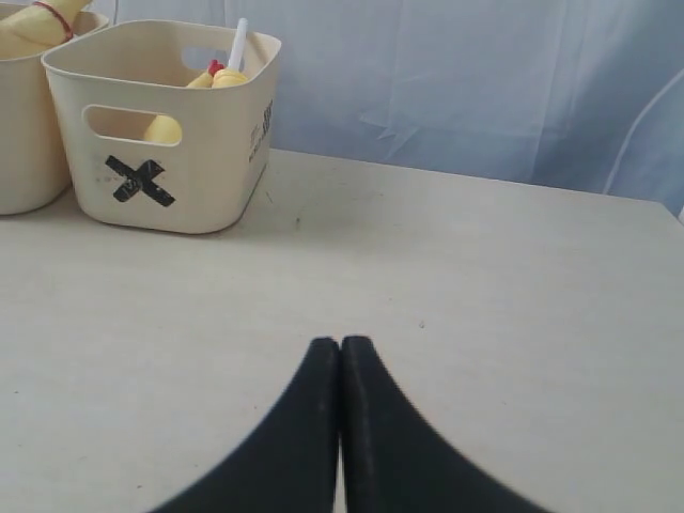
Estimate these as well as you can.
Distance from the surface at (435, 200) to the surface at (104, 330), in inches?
14.9
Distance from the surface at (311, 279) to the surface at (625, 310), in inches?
11.0
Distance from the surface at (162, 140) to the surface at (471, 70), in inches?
17.5
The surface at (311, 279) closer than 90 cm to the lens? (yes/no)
yes
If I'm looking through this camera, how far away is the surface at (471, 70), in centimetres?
72.5
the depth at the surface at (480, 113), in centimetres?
75.4
